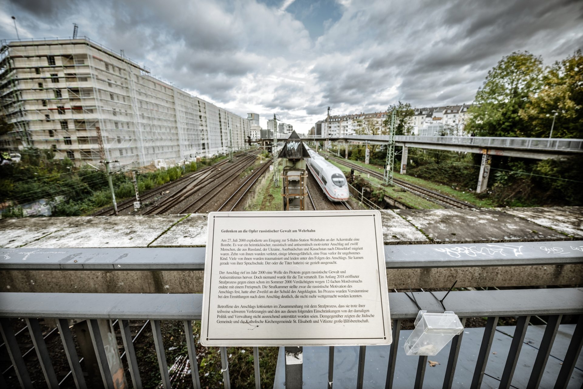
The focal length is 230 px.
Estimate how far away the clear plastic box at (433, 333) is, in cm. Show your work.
Endpoints: (406, 354), (457, 315)
True span ≈ 29.4 cm
Span in pixels = √((457 − 406)² + (354 − 315)²) = 64 px
Depth = focal length × true span ÷ span in pixels = 230 × 29.4 ÷ 64 = 105.7 cm
